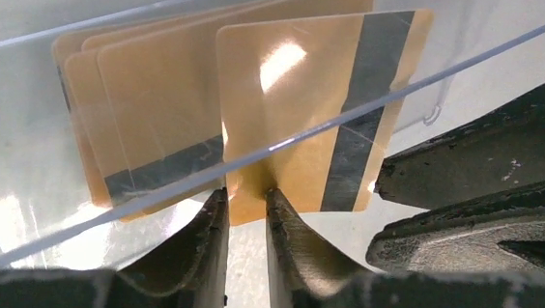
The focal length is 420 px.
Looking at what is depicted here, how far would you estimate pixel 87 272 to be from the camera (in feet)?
0.111

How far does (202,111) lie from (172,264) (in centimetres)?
4.7

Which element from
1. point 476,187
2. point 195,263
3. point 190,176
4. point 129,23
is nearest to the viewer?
point 195,263

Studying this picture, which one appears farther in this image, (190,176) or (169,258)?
(190,176)

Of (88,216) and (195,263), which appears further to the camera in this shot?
(88,216)

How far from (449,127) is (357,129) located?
12.4cm

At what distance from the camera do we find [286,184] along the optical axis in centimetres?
14.0

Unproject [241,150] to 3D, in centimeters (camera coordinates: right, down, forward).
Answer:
(-1.0, -0.1, 12.5)

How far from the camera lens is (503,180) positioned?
0.142 metres

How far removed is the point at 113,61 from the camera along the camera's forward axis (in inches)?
3.88

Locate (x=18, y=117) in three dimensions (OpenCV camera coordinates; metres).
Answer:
(-0.062, -0.009, 0.098)

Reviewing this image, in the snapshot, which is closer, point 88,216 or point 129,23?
point 129,23

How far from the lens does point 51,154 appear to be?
109 millimetres

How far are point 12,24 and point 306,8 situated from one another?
0.072 metres

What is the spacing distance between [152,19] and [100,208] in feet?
0.180

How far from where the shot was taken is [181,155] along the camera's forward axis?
11.8 centimetres

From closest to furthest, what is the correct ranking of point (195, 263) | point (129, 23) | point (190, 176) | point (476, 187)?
point (195, 263), point (129, 23), point (190, 176), point (476, 187)

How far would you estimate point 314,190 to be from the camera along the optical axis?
0.143 m

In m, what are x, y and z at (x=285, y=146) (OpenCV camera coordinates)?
(0.004, -0.002, 0.126)

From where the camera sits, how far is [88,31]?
9.6 centimetres

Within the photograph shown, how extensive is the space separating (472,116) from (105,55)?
0.690 ft

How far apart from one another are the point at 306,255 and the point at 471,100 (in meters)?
0.181

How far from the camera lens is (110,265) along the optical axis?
0.474 feet
